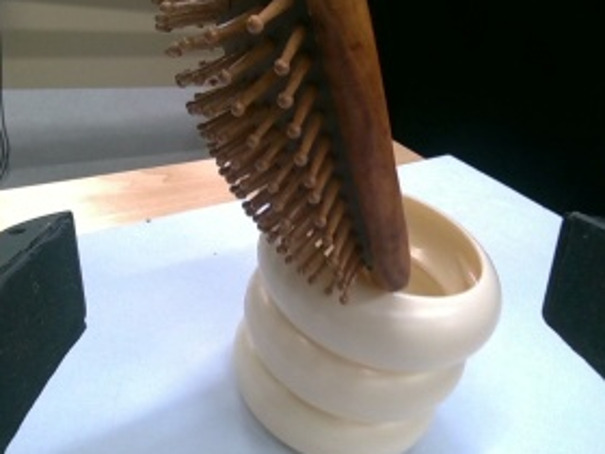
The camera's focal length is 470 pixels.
Check if point (498, 128) is closer to camera than point (556, 349). Answer yes or no.

no

Point (301, 448) from point (461, 431), distance? Report lengths in cm.

9.3 centimetres

Which is more close to camera, point (301, 448) or point (316, 14)?

point (316, 14)

Report the depth value at point (273, 174). Report lengths in cm.

12.0 centimetres

From the camera, how far is point (461, 431)? Report lengths in cm.

25.1 centimetres

How far from point (424, 197) is point (498, 128)? Report lengths in cm.

81.5 centimetres

What's the straight distance from point (556, 349) over to point (273, 174)? Report lengths in cm.

28.8 centimetres

Estimate how far from the lens point (424, 197) is. Report lengths in cm.

46.9 centimetres

